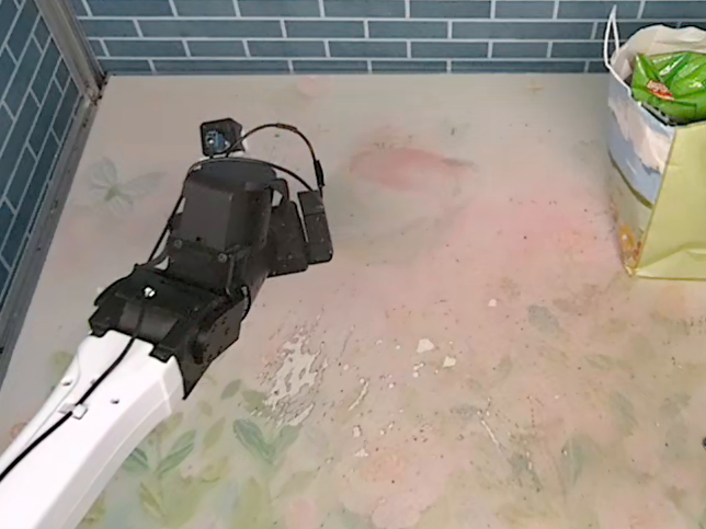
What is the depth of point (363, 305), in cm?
99.6
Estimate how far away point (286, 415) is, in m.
0.904
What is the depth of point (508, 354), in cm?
95.1
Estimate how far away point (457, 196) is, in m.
1.107
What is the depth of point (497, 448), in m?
0.880
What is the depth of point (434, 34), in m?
1.234
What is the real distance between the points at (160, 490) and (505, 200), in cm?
54.1
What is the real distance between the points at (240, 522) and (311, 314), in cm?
24.4
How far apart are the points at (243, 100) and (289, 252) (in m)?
0.570
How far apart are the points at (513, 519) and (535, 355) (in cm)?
18.6
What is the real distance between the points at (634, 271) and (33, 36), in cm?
88.5
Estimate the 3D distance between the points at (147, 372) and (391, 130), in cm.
69.0
